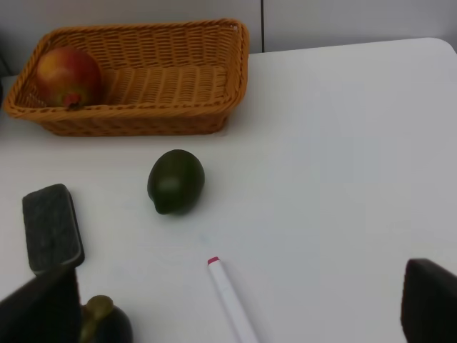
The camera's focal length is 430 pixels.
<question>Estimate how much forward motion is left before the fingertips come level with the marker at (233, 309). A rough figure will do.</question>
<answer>21 cm</answer>
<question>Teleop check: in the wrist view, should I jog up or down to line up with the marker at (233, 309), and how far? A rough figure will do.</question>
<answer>Down by 18 cm</answer>
